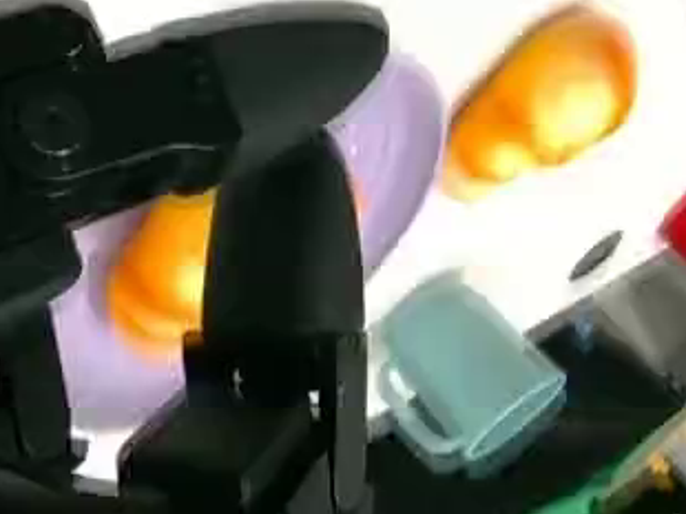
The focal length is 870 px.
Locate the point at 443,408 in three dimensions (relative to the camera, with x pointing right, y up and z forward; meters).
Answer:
(0.060, -0.093, 0.530)

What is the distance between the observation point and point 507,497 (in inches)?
40.51

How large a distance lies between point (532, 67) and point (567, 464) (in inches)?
30.67

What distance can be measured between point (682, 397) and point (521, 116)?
926 millimetres

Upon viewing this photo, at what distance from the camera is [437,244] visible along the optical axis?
0.523 metres

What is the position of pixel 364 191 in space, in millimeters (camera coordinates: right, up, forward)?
(9, 29, 400)

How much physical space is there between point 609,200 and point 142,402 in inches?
16.61

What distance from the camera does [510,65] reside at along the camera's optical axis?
409mm

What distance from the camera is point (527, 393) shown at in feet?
1.690

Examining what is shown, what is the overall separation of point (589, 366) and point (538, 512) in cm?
22.1

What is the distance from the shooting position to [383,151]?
1.256 feet

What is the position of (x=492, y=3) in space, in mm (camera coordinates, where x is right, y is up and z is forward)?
(60, 102, 374)

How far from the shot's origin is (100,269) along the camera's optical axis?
12.50 inches

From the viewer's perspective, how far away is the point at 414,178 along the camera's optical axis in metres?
0.392

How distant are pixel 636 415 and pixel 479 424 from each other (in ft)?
2.344

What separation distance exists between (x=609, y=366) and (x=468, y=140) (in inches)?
33.53

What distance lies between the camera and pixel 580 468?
1082 mm

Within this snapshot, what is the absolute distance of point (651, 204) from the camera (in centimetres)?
75.3
